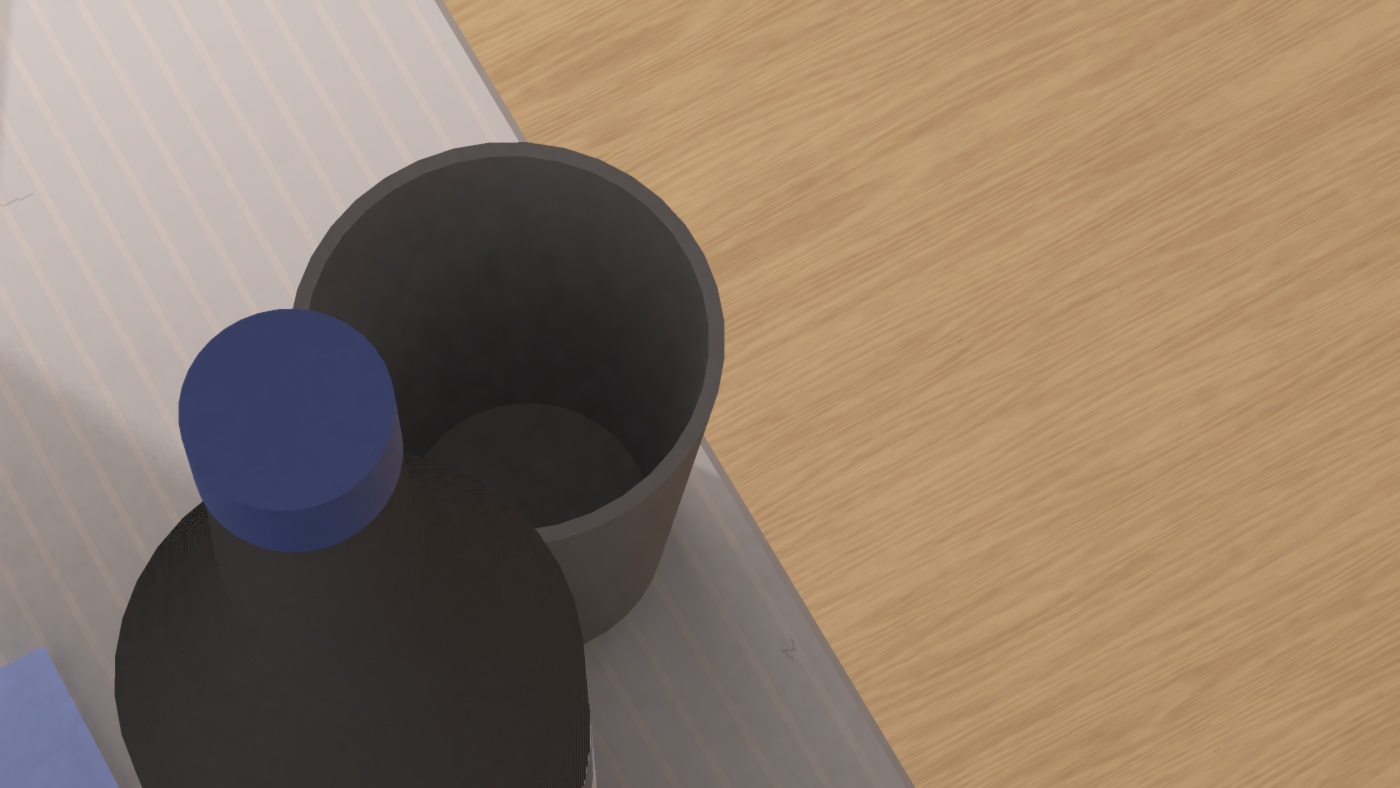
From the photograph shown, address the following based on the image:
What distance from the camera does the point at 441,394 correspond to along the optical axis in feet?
3.06

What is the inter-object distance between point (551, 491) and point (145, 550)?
0.278 ft

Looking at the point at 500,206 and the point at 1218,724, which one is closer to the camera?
the point at 500,206

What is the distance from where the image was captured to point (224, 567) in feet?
2.19

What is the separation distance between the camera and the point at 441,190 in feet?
2.85

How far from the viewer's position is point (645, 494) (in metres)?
0.84

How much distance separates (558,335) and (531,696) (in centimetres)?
21.1

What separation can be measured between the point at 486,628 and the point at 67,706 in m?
0.24

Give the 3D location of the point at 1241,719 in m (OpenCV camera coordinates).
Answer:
(0.225, 0.135, 1.897)

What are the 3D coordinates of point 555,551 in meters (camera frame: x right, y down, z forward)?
(-0.027, 0.029, 0.844)

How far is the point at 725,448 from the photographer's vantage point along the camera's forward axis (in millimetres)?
1942

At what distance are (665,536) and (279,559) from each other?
26.4 cm

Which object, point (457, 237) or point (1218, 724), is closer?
point (457, 237)

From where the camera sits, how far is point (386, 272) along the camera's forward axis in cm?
88.2

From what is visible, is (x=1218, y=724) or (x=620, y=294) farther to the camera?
(x=1218, y=724)

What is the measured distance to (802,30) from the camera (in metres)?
2.01

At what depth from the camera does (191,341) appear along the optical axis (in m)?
0.96
